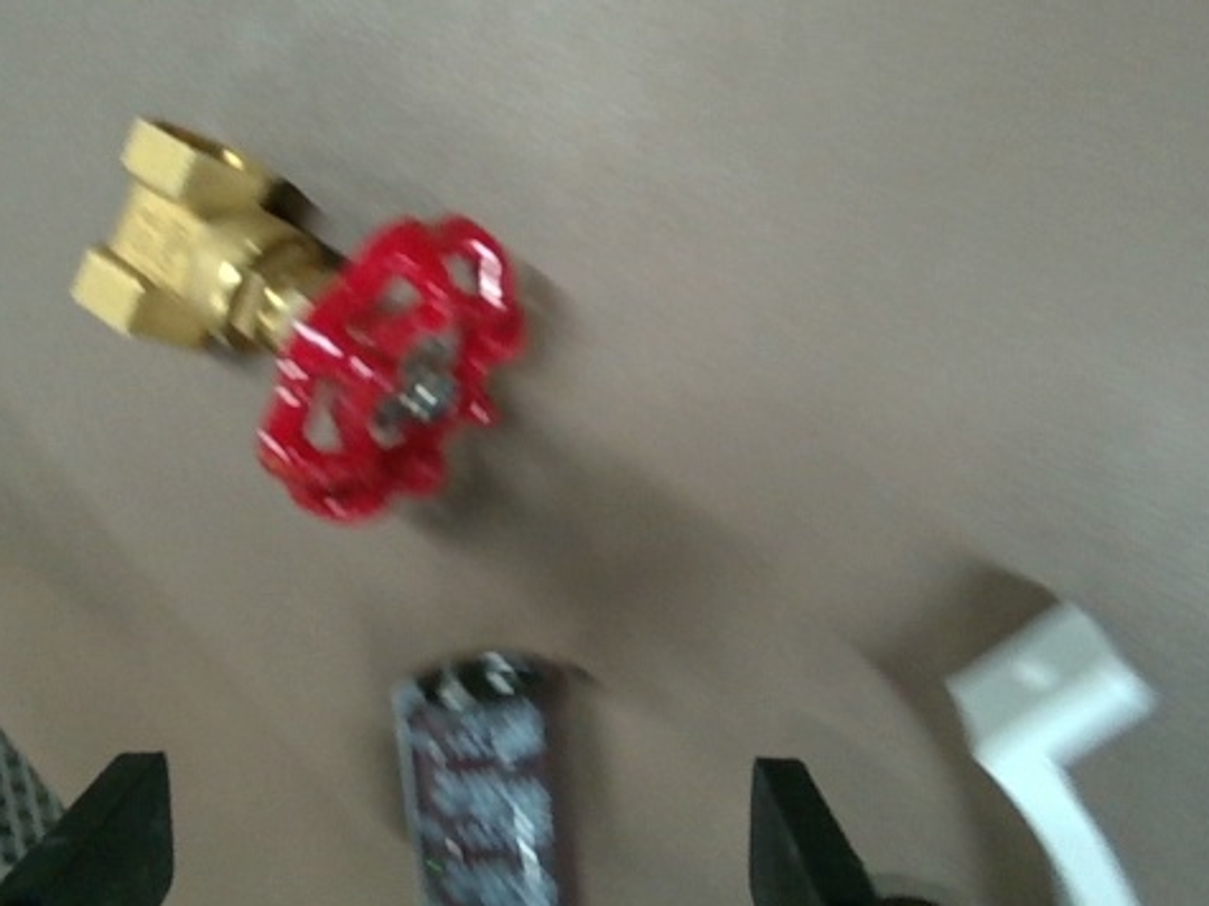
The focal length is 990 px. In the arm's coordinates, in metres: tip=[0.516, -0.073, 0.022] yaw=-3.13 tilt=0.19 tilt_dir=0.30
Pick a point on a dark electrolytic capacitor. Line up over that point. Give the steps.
Dark electrolytic capacitor: pixel (482, 718)
Spot straight below the gripper: (463, 805)
Error right in the image ≈ 0.003 m
Error up in the image ≈ 0.015 m
Image right, in the arm's axes = (cos(yaw), sin(yaw)) = (cos(-3.13), sin(-3.13)) = (-1.000, -0.012)
Image up, in the arm's axes = (-sin(yaw), cos(yaw)) = (0.012, -1.000)
Move = error right * image right + error up * image up = 0.003 * (-1.000, -0.012) + 0.015 * (0.012, -1.000) = (-0.003, -0.015) m
Goal = tip + move = (0.516, -0.073) + (-0.003, -0.015) = (0.513, -0.088) m
Distance to move = sqrt((-0.003)^2 + (-0.015)^2) = 0.015 m
Lined up already (within 0.02 m)? 0.015 < 0.02, so yes
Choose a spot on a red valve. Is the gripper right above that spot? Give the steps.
Red valve: pixel (388, 365)
Spot straight below the gripper: (463, 805)
Error right in the image ≈ -0.003 m
Error up in the image ≈ 0.075 m
Image right, in the arm's axes = (cos(yaw), sin(yaw)) = (cos(-3.13), sin(-3.13)) = (-1.000, -0.012)
Image up, in the arm's axes = (-sin(yaw), cos(yaw)) = (0.012, -1.000)
Move = error right * image right + error up * image up = -0.003 * (-1.000, -0.012) + 0.075 * (0.012, -1.000) = (0.004, -0.075) m
Goal = tip + move = (0.516, -0.073) + (0.004, -0.075) = (0.520, -0.148) m
Distance to move = sqrt(0.004^2 + (-0.075)^2) = 0.075 m
Lined up (within 0.02 m)? 0.075 >= 0.02, so no
